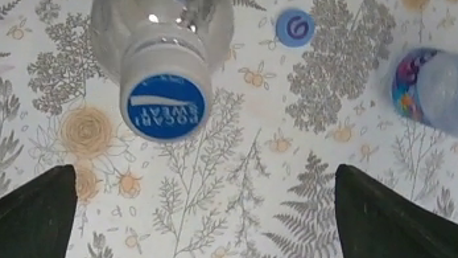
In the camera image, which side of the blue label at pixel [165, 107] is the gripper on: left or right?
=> right
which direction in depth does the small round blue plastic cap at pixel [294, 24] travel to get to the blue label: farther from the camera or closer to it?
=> closer
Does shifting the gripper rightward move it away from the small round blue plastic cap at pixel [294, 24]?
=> no
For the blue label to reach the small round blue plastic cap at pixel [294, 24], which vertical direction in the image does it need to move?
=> up
